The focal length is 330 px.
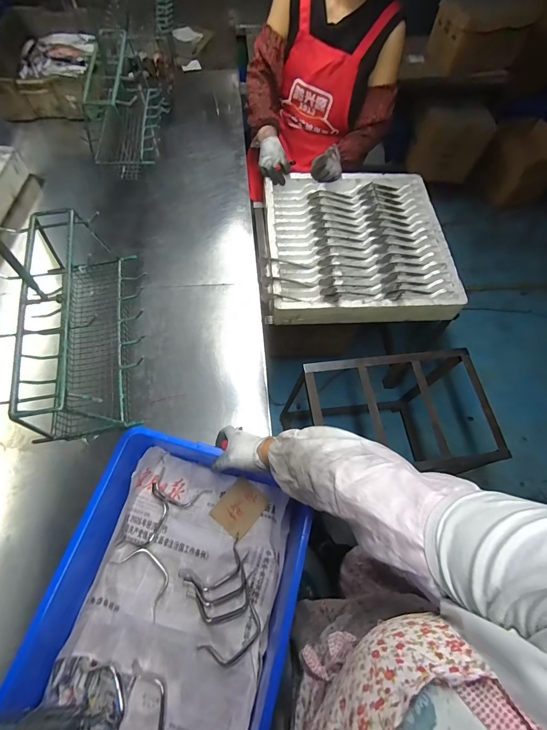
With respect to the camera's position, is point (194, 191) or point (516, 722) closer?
point (516, 722)

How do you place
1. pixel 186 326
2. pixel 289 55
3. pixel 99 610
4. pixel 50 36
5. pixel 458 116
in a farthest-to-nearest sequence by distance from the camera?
pixel 458 116, pixel 50 36, pixel 289 55, pixel 186 326, pixel 99 610

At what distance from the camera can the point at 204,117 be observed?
5.598ft

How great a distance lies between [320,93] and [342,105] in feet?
0.262

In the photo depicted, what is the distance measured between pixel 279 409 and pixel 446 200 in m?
1.569

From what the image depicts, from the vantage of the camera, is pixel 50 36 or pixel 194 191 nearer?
pixel 194 191

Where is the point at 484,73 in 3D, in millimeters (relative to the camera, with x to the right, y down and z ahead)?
(1002, -1387, 1582)

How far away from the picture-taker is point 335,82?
3.380 ft

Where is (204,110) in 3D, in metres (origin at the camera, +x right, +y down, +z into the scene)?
(-0.347, -1.282, 1.678)

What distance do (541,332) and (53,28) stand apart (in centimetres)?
258.8

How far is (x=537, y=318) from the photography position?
1610mm

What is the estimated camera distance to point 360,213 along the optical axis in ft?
3.474

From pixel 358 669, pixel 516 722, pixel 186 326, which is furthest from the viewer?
pixel 186 326

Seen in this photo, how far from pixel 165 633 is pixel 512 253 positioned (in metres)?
2.207

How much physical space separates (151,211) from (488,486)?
1559mm

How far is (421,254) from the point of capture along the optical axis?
1.001m

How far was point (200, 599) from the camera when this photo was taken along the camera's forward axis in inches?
23.08

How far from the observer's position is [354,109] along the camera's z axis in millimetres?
1082

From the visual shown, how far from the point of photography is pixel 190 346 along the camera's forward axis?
2.898 feet

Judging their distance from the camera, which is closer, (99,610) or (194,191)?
(99,610)

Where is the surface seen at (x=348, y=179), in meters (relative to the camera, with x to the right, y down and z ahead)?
(0.250, -0.618, 1.108)

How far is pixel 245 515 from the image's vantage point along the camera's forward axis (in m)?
0.646

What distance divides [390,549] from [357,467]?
88 mm
